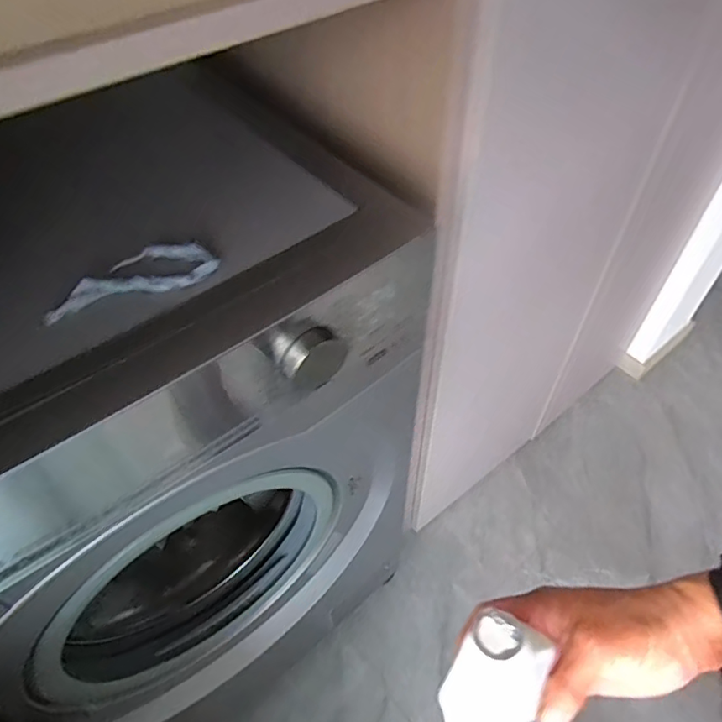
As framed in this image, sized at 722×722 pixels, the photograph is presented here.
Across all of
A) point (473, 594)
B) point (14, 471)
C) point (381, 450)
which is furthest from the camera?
point (473, 594)

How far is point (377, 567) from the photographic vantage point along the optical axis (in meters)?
1.049

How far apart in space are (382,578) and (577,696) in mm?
777

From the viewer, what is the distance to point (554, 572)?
1.094 meters

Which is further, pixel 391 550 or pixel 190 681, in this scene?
pixel 391 550

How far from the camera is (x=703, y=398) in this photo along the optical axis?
4.504 ft

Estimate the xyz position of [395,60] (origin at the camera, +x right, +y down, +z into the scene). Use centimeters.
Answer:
(3.0, -26.5, 47.1)

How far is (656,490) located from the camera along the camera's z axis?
1.219 meters

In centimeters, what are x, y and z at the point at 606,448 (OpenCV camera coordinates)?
(58.9, 21.1, 128.3)

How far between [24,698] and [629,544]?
109.8 cm

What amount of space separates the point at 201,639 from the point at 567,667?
0.554 metres

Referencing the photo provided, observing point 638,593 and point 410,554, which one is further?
point 410,554

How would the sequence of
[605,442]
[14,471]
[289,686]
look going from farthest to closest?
[605,442]
[289,686]
[14,471]

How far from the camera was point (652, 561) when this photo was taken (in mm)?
1121

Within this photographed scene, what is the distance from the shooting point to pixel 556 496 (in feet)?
3.965

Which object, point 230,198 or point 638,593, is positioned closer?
point 638,593

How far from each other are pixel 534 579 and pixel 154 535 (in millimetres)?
855

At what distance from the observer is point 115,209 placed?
535 millimetres

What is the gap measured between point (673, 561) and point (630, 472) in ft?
0.677

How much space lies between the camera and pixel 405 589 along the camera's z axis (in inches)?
41.12

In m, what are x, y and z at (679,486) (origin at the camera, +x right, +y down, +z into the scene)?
(0.729, 0.287, 1.222)

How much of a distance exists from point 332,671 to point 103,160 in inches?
35.39

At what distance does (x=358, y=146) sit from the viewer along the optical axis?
0.546m
